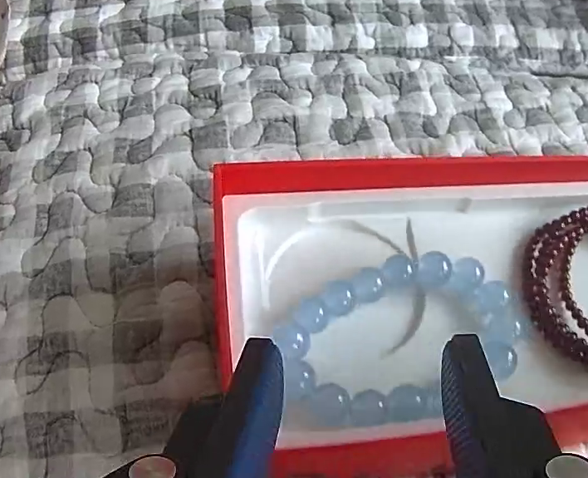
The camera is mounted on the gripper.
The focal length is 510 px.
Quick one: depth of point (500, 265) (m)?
0.202 meters
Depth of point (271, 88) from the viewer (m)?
0.294 meters
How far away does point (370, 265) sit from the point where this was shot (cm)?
20.0 centimeters
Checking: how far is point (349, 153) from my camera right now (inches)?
10.7 inches
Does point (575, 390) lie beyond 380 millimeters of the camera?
no
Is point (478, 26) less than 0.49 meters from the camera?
yes
